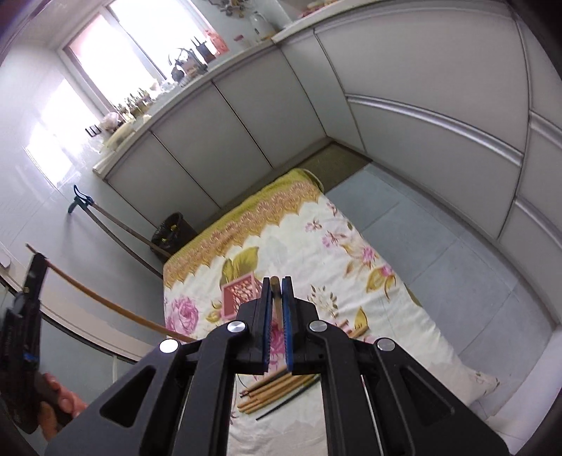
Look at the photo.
- Can you tell how far the loose chopsticks at 270,389 is from the camera?
A. 15.5 cm
B. 32.1 cm
- B. 32.1 cm
- quick q: the spot at 128,302 under 40 cm from the cam?
A. Yes
B. No
- B. No
- the depth at the spot at 133,113?
A. 271.0 cm
B. 180.2 cm
C. 119.8 cm
- C. 119.8 cm
- Which is further into the scene, the spot at 117,166 or the pink perforated holder at 241,293?
A. the pink perforated holder at 241,293
B. the spot at 117,166
- B. the spot at 117,166
- Is the gap between the camera and the spot at 354,189 smaller than 200 cm?
A. Yes
B. No
- A. Yes
- What distance separates the spot at 94,285 from the camera?
A. 124.4 cm
B. 57.3 cm
C. 270.0 cm
- B. 57.3 cm
